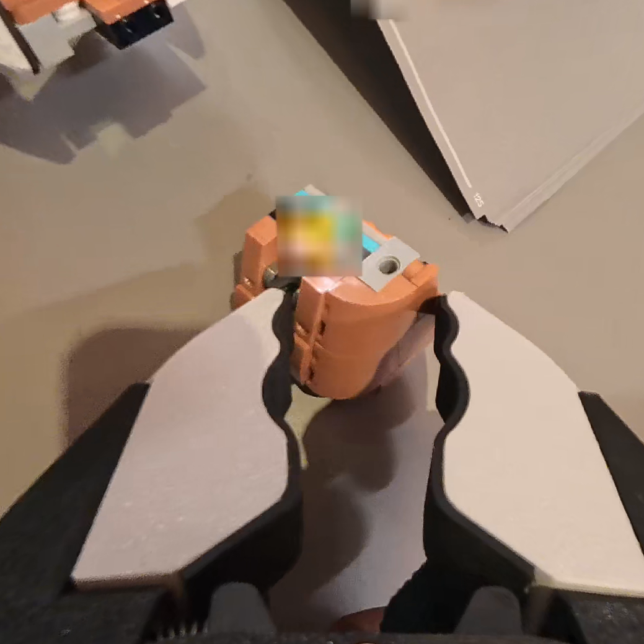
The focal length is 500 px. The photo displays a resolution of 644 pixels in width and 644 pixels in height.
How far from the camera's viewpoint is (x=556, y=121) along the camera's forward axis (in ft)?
0.623

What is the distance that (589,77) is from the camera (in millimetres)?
195

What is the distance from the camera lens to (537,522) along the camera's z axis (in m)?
0.067

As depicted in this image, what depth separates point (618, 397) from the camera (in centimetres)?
17.2

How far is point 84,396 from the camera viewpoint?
15.6 centimetres

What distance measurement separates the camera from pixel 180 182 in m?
0.176

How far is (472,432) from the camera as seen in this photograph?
82mm

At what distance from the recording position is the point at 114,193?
0.566 ft

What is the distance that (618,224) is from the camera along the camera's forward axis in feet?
0.624
